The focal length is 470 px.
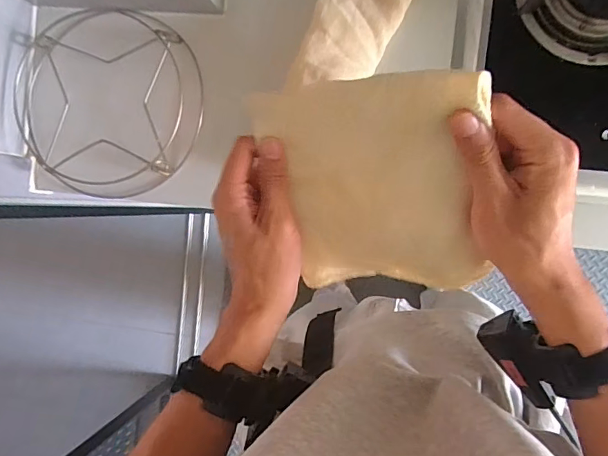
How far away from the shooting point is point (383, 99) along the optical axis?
280mm

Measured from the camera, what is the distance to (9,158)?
0.638 metres

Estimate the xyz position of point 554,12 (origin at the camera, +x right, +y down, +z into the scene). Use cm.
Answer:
(30.6, -26.3, 55.3)

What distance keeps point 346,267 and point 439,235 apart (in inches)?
3.56

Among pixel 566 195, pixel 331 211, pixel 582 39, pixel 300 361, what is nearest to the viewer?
pixel 566 195

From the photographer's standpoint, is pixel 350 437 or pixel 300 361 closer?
pixel 350 437

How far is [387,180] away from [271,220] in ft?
0.278

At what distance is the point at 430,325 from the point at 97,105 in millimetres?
514

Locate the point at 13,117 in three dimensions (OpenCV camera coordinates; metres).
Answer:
(-0.384, -0.147, 0.643)

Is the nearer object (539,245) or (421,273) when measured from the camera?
(539,245)

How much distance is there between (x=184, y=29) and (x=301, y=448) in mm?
604

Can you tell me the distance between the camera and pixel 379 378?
34.9 centimetres

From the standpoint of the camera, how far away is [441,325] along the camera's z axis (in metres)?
0.449

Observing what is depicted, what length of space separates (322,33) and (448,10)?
0.176 metres

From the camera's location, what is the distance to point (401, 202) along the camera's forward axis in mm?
310

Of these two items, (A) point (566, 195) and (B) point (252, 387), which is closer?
(A) point (566, 195)

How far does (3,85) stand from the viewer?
2.065ft

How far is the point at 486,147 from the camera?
0.876 ft

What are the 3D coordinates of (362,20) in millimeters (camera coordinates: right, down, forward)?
(71, -251, 561)

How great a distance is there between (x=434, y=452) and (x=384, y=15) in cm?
48.8

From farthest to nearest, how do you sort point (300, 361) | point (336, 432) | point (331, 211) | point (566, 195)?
point (300, 361) > point (331, 211) > point (336, 432) > point (566, 195)

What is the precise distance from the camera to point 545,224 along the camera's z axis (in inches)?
10.53

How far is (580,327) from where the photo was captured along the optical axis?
0.276m
